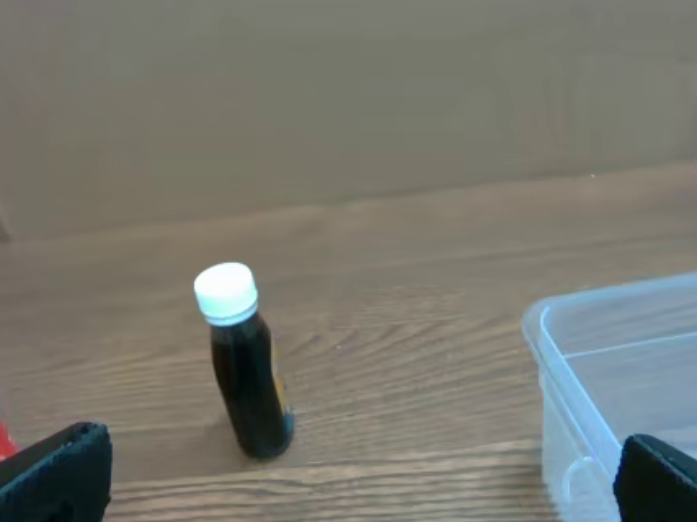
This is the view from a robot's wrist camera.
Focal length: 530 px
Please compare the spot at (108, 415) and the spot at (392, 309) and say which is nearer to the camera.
the spot at (108, 415)
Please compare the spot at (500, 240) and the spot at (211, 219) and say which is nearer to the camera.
the spot at (500, 240)
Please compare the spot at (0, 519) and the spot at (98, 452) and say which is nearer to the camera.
the spot at (0, 519)
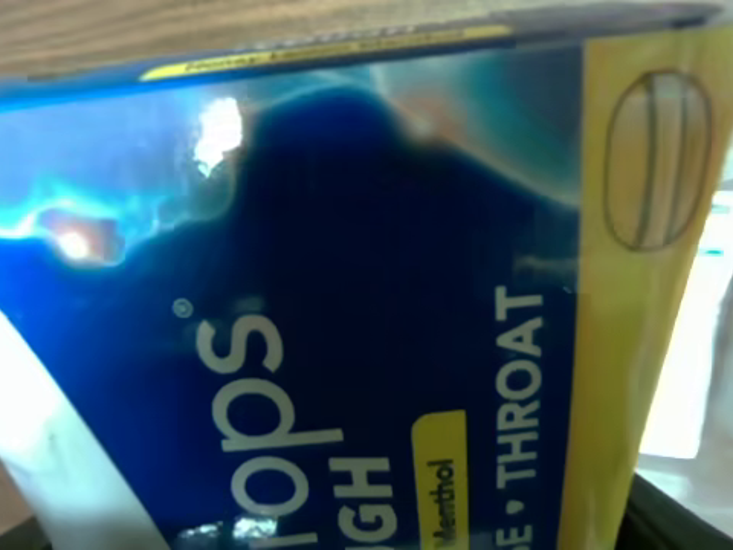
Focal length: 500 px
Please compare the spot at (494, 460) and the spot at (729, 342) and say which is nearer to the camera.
the spot at (494, 460)
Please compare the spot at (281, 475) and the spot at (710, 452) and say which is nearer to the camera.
the spot at (281, 475)
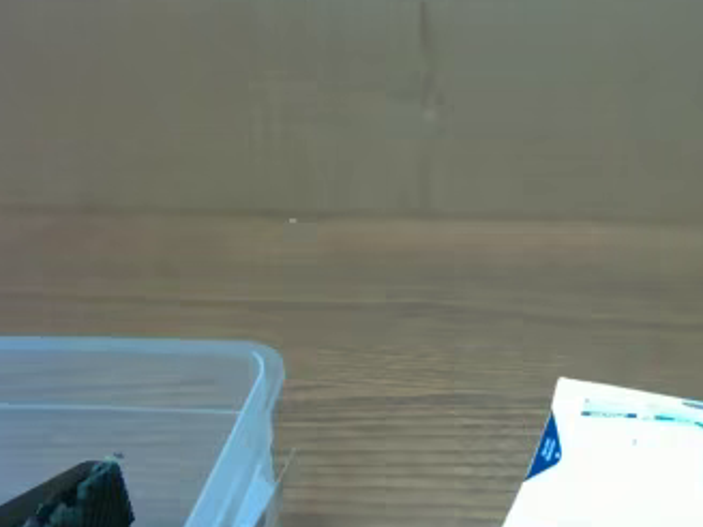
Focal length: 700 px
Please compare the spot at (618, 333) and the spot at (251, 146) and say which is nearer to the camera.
the spot at (618, 333)
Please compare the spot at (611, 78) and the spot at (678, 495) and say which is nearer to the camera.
the spot at (678, 495)
